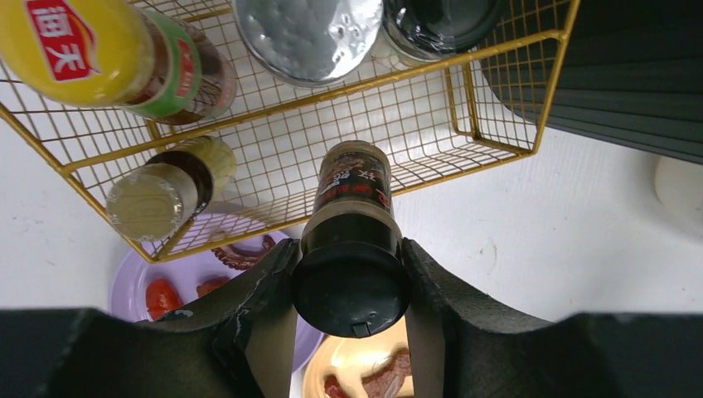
Prompt: Which one is more distant from the lens: pixel column 653, row 379 or pixel column 669, row 269?
Response: pixel column 669, row 269

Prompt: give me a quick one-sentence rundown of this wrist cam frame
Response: A gripper holds a dark-capped bottle at a gold wire rack with several jars in it, with a purple plate and a yellowish plate of food items below on a white surface.

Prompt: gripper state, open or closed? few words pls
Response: closed around a bottle

Prompt: Estimate how far from the lens the black-capped sauce bottle at column 351, row 240 is. I need it in millimeters. No need to be exact.
Response: 119 mm

Prompt: Pick the nearer of pixel column 93, row 173 and pixel column 684, row 69.
Response: pixel column 684, row 69

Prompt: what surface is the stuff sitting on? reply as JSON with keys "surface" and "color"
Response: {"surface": "tabletop", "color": "white"}

